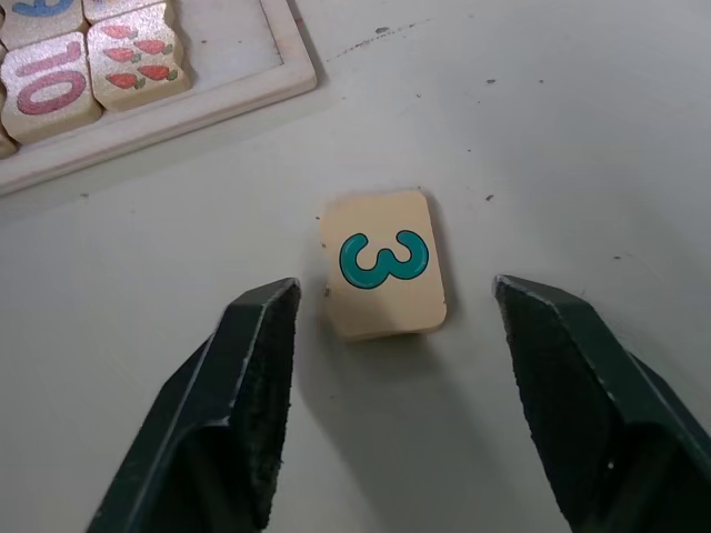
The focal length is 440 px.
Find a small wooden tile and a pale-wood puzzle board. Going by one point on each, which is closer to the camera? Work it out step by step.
Small wooden tile: pixel (383, 291), depth ~ 10.2 cm
Pale-wood puzzle board: pixel (248, 61), depth ~ 13.5 cm
Comparison: 10.2 < 13.5
Closer: small wooden tile
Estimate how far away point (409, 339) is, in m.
0.100
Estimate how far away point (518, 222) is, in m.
0.108
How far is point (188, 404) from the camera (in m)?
0.061
